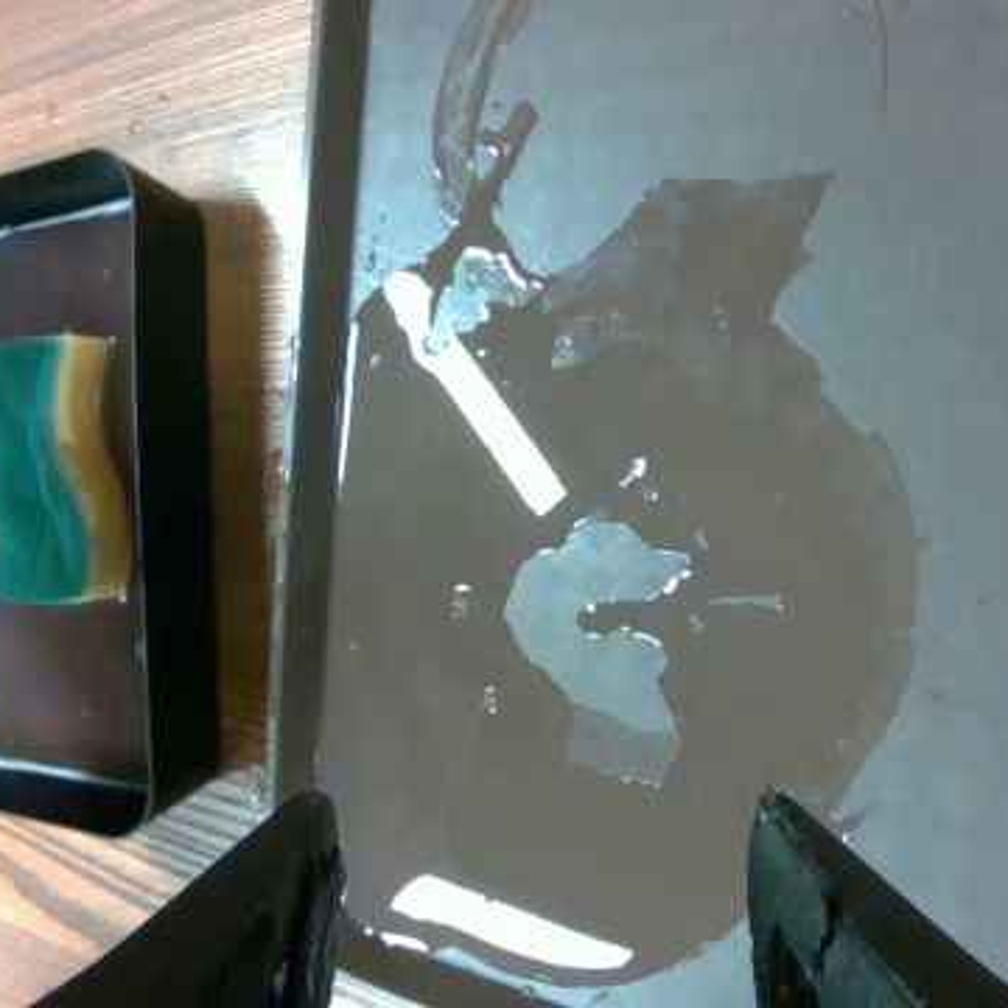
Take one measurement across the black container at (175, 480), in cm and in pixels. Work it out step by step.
Real size ≈ 28.3 cm
Edges: (30, 165), (48, 820)
Apparent size = √((48 - 30)² + (820 - 165)²) = 655 px
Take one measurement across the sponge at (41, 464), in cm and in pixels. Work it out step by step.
Real size ≈ 11.2 cm
Edges: (26, 338), (58, 602)
Apparent size = √((58 - 26)² + (602 - 338)²) = 266 px
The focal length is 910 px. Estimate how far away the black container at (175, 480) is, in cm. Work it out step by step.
Distance from the camera = focal length · real size / apparent size = 910 · 28.3 / 655 = 39.3 cm
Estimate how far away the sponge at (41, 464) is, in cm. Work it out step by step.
Distance from the camera = focal length · real size / apparent size = 910 · 11.2 / 266 = 38.3 cm
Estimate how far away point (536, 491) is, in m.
0.311
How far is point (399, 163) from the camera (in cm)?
33.2
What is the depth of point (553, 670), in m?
0.309
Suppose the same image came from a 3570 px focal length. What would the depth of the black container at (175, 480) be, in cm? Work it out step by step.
Distance from the camera = focal length · real size / apparent size = 3570 · 28.3 / 655 = 154.2 cm
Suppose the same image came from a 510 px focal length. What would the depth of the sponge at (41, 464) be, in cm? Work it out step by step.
Distance from the camera = focal length · real size / apparent size = 510 · 11.2 / 266 = 21.5 cm
